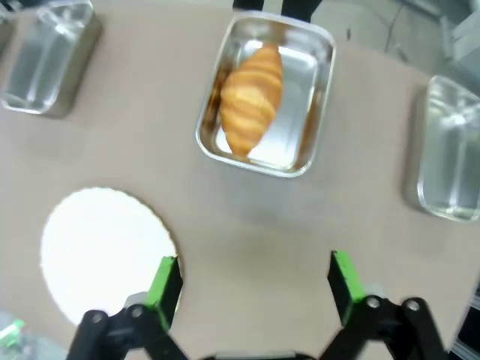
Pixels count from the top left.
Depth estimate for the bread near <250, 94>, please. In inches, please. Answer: 10.9 inches.
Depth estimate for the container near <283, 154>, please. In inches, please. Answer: 12.9 inches.
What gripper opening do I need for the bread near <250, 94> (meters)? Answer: 0.067 meters.
